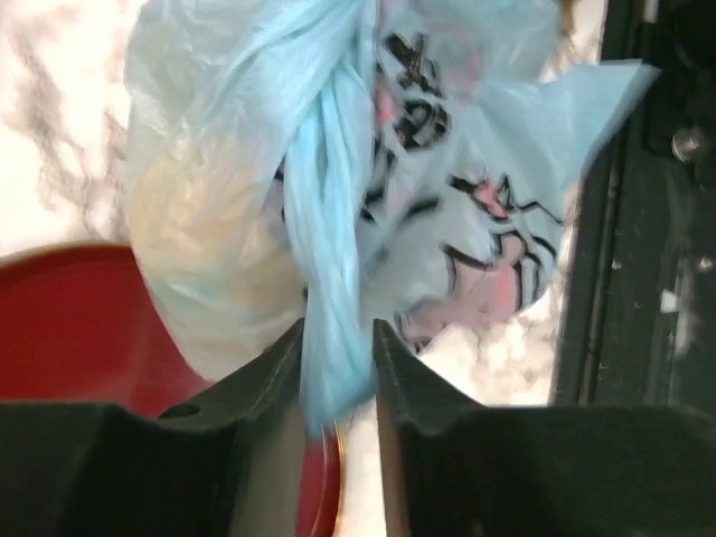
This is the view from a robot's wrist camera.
Operator: If the red plate located at x=85, y=338 is your reference, is the light-blue plastic bag located at x=406, y=125 up or down in this image?
Robot: Up
Operator: If the light-blue plastic bag located at x=406, y=125 were picked up and set down at the red plate located at x=85, y=338, which way would it have moved across the image: left or right?
Robot: Left
Operator: Would you say the red plate located at x=85, y=338 is farther from the viewer than the light-blue plastic bag located at x=406, y=125, or closer to the viewer?
Robot: Farther
